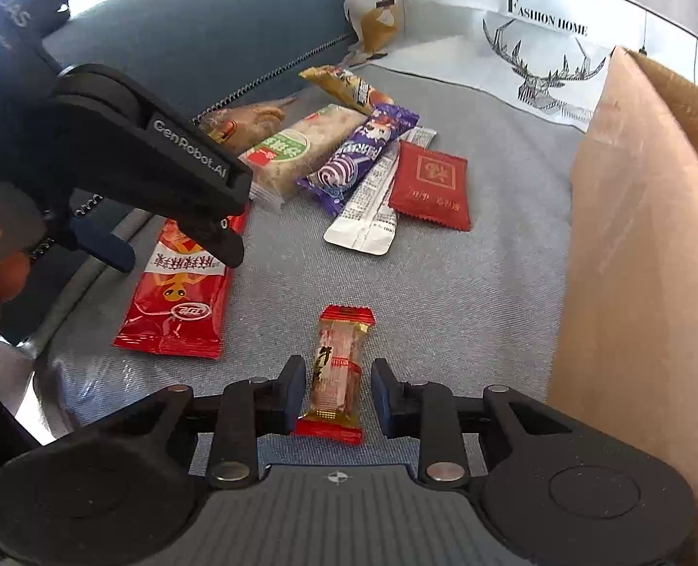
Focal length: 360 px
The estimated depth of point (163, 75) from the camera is 22.4 cm.
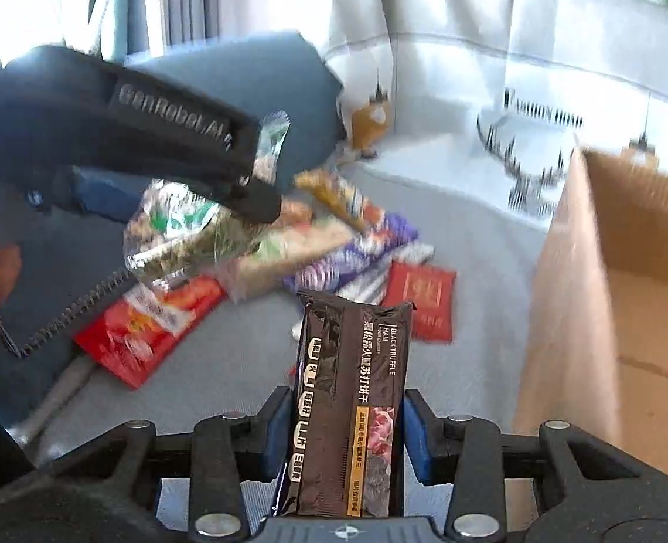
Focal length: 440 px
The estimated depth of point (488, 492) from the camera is 6.3 cm.
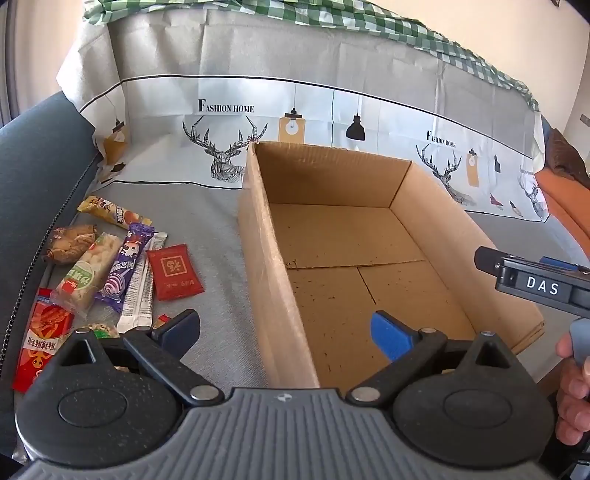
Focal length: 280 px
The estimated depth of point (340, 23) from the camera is 48.1 cm.
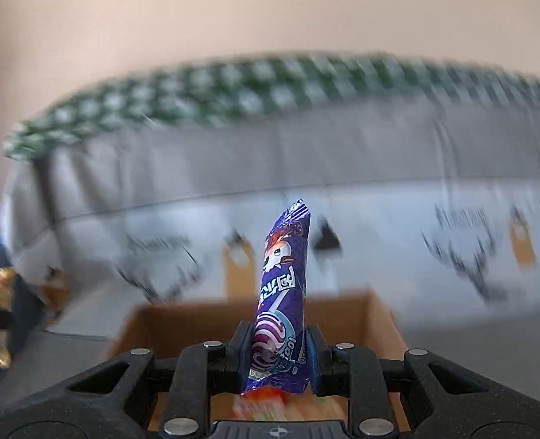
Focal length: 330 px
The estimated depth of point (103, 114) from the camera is 59.6 cm.
